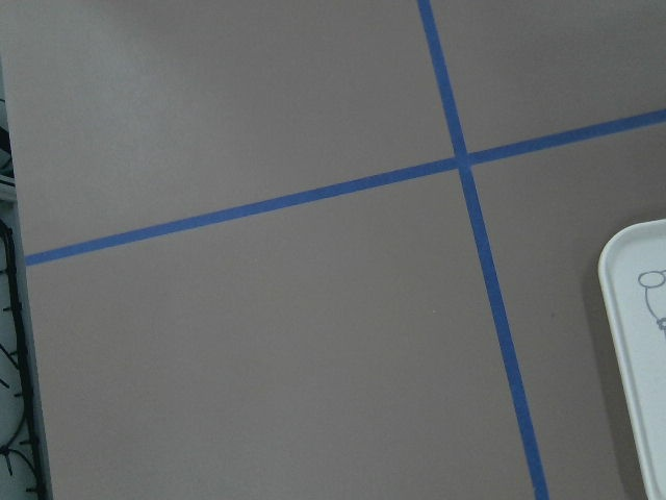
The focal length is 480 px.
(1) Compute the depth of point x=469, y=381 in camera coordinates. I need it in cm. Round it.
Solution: 37cm
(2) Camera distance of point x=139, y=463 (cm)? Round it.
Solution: 40cm
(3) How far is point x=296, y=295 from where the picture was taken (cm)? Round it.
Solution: 40cm
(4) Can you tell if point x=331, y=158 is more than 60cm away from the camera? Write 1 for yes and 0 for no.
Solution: 0
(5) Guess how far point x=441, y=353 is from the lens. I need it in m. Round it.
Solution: 0.37m
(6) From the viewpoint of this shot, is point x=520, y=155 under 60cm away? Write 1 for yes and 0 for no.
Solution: 1
